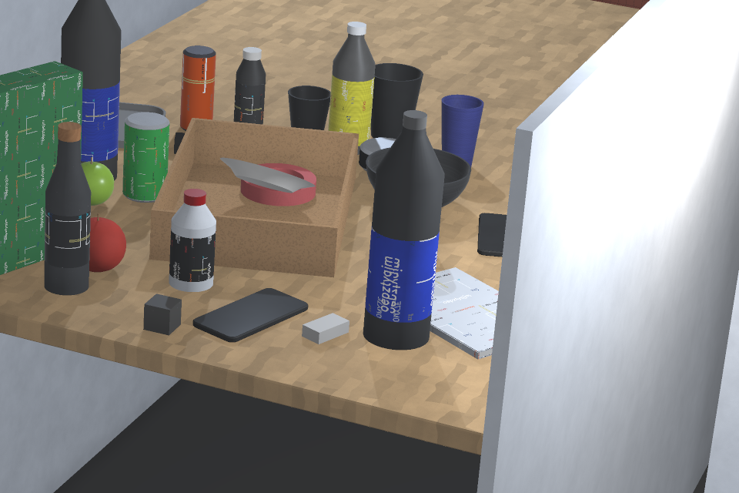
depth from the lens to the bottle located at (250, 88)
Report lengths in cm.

346 centimeters

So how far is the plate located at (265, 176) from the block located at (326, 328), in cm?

38 centimeters

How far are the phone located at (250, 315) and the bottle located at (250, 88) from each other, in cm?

72 centimeters

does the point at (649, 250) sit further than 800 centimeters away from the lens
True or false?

false

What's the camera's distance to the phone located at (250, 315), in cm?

283 centimeters

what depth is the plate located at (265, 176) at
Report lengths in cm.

310 centimeters

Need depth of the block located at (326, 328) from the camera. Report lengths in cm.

279 centimeters

